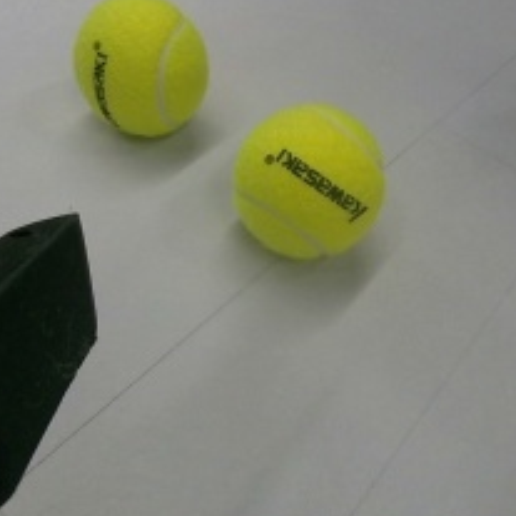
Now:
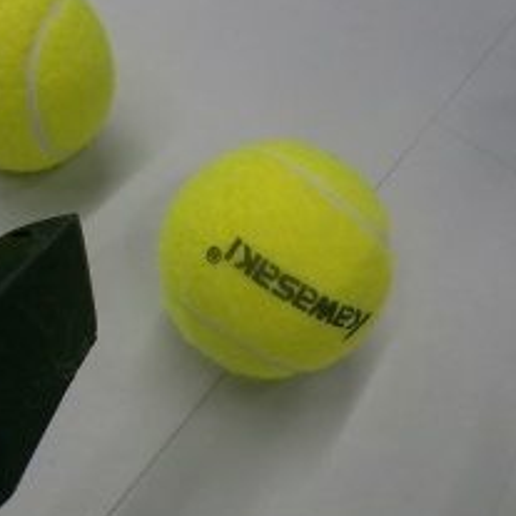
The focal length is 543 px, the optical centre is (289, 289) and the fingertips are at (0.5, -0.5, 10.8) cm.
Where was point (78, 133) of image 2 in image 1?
[185, 109]
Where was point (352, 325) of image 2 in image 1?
[354, 211]
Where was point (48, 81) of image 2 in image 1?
[171, 71]
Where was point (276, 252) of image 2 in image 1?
[306, 156]
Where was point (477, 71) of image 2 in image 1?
[479, 93]
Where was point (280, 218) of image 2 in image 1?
[310, 137]
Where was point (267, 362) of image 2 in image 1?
[300, 234]
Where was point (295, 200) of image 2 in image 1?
[320, 128]
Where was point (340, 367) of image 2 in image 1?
[349, 257]
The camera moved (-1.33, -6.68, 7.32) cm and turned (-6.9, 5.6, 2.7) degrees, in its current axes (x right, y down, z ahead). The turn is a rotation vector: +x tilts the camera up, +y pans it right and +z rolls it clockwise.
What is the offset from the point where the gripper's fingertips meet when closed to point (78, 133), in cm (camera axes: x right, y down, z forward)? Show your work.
Match in image 1: (185, 109)
Lens distortion: small
Without the rotation = (185, 109) rotated by (6.9, -5.6, -2.7) degrees = (111, 34)
Disparity in y = 34 - 133 = -99 px
Pixels from centre = 34 - 289 = -255 px
Depth = (focal length * move down - pixels from centre * move ahead) / disparity = (543 * (-6.68) - (-255) * 7.32) / (-99) = (-3627.24 - (-1866.6)) / (-99) = -1760.64 / (-99) = 17.8 cm
Right of the camera = (x - centre x) * depth / focal length = (78 - 289) * 17.8 / 543 = -6.9 cm
Down from the camera = (y - centre y) * depth / focal length = (133 - 289) * 17.8 / 543 = -5.1 cm
Offset = (right, down, depth) - fingertips = (-6.9, -5.1, 17.8) - (0.5, -0.5, 10.8) = (-7.4, -4.6, 7.0) cm
Between the fingers? no
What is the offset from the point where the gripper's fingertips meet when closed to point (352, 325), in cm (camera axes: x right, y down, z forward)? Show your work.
Match in image 1: (354, 211)
Lens distortion: small
Without the rotation = (354, 211) rotated by (6.9, -5.6, -2.7) degrees = (296, 142)
Disparity in y = 142 - 325 = -183 px
Pixels from centre = 142 - 289 = -147 px
Depth = (focal length * move down - pixels from centre * move ahead) / disparity = (543 * (-6.68) - (-147) * 7.32) / (-183) = (-3627.24 - (-1076.04)) / (-183) = -2551.2 / (-183) = 13.9 cm
Right of the camera = (x - centre x) * depth / focal length = (352 - 289) * 13.9 / 543 = 1.6 cm
Down from the camera = (y - centre y) * depth / focal length = (325 - 289) * 13.9 / 543 = 0.9 cm
Offset = (right, down, depth) - fingertips = (1.6, 0.9, 13.9) - (0.5, -0.5, 10.8) = (1.1, 1.4, 3.1) cm
Between the fingers? no
